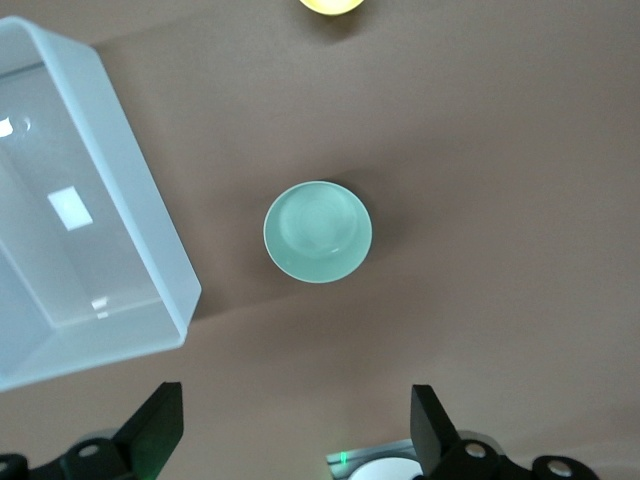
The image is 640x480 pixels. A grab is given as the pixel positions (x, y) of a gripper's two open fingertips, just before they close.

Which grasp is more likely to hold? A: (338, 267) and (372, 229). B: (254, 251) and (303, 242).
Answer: B

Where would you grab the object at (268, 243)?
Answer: [[347, 231], [377, 231]]

